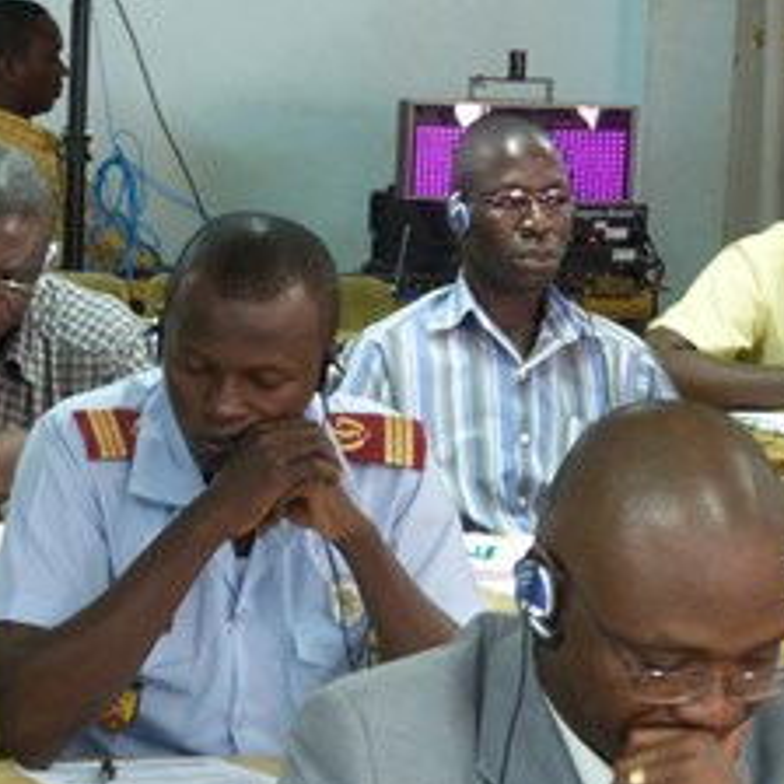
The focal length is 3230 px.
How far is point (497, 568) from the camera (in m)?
5.20
